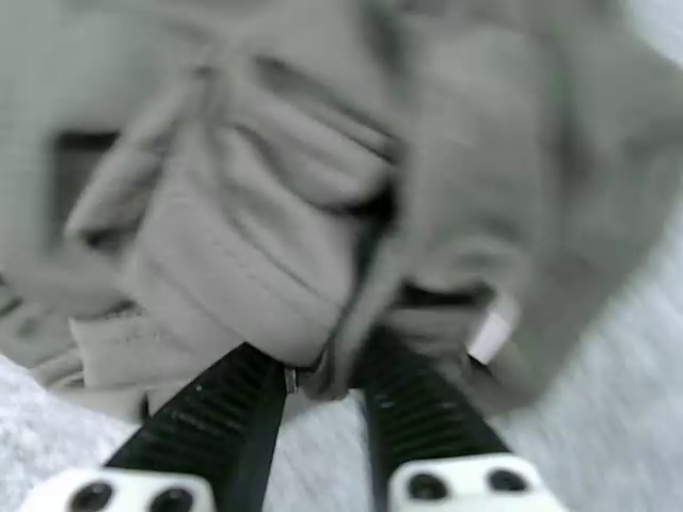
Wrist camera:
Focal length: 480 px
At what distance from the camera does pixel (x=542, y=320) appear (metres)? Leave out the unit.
0.163
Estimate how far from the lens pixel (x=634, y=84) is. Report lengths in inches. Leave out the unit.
5.9
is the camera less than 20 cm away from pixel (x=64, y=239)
Yep.
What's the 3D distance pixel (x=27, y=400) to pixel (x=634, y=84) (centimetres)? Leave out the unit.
21.5
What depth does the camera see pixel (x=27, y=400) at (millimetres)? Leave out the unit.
155
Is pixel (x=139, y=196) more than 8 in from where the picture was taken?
Nope.
